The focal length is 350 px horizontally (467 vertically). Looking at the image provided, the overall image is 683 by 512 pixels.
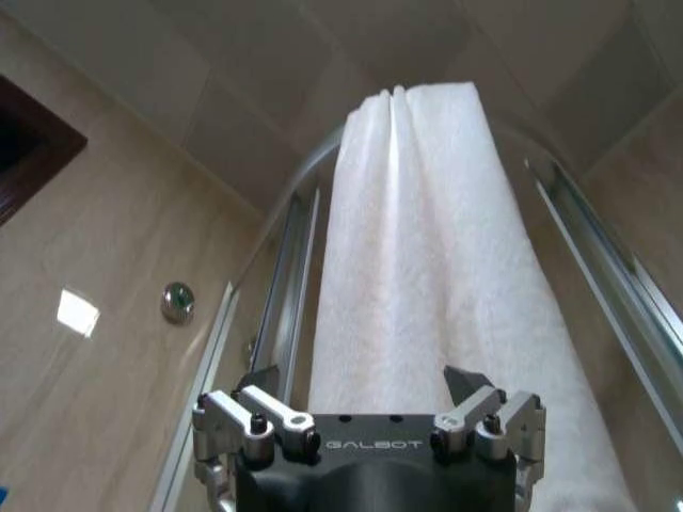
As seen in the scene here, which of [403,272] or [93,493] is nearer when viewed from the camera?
[403,272]

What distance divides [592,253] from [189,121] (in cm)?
119.9

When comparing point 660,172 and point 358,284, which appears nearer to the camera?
point 358,284

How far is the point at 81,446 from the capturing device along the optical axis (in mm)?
699

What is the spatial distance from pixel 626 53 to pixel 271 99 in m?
1.09

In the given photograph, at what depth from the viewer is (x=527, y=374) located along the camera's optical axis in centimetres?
31.3

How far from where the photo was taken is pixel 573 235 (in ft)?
2.20

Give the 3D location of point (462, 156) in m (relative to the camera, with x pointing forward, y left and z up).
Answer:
(0.505, -0.171, 0.118)

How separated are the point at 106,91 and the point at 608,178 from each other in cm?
169.8

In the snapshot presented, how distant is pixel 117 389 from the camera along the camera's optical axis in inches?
30.96

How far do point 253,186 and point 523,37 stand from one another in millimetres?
963

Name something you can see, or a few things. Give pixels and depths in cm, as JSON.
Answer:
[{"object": "towel", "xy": [427, 277], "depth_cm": 37.5}]

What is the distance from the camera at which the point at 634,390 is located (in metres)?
0.87

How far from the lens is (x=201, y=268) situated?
42.95 inches

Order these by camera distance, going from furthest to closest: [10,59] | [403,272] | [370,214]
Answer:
1. [10,59]
2. [370,214]
3. [403,272]

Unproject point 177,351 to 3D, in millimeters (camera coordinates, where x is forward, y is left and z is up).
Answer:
(920, 448, -175)

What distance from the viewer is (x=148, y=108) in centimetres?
117.7

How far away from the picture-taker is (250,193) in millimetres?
1322
